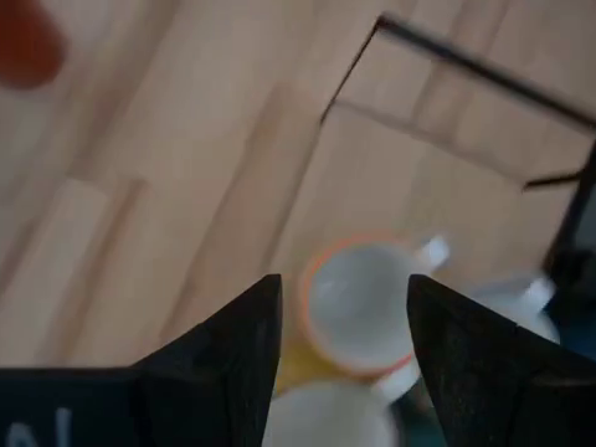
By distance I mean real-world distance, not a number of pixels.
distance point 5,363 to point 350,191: 0.339 m
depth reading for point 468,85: 0.411 m
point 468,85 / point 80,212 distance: 0.400 m
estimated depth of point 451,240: 0.361 m
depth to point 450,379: 0.080 m
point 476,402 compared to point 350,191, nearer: point 476,402
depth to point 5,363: 0.360 m
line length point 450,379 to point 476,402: 0.010 m
